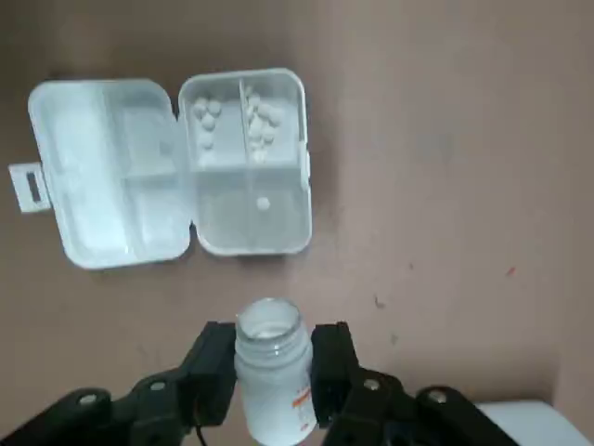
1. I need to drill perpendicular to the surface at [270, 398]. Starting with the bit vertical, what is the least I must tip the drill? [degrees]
12
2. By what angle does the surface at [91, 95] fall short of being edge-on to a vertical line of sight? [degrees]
73
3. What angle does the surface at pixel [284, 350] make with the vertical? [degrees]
64
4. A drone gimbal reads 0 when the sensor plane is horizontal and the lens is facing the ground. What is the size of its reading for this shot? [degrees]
16
